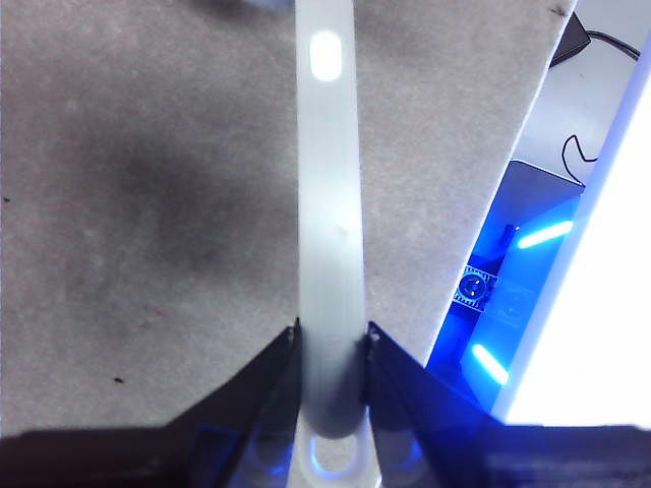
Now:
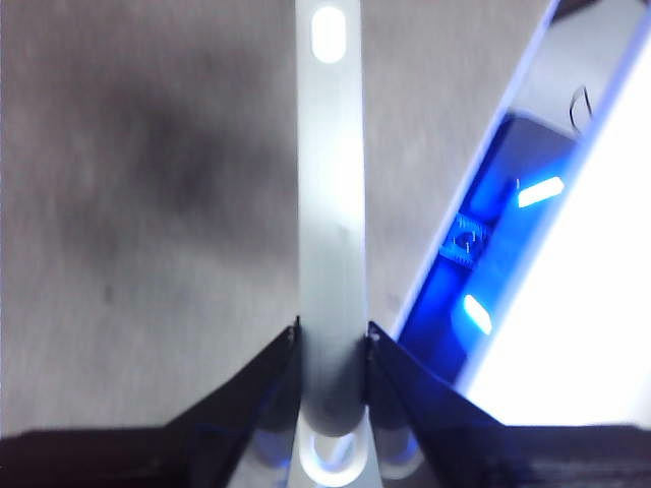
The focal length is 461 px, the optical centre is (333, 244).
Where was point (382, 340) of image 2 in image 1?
on the gripper
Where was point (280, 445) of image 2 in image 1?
on the gripper
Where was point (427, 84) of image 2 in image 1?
[422, 158]
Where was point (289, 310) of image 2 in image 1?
hidden
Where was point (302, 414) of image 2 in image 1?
moved
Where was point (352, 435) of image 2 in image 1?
moved
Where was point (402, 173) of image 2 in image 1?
[403, 243]
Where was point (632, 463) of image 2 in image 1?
on the gripper
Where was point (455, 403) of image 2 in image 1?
on the gripper
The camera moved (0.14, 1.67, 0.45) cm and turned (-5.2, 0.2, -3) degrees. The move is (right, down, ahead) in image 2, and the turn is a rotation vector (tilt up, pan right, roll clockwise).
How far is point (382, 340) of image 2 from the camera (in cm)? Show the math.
Same point in image 1: it moves with the camera, so can't triangulate
Depth by eye ≈ 11.7 cm
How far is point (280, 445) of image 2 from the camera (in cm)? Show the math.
Same point in image 1: it moves with the camera, so can't triangulate
Depth by eye ≈ 10.2 cm
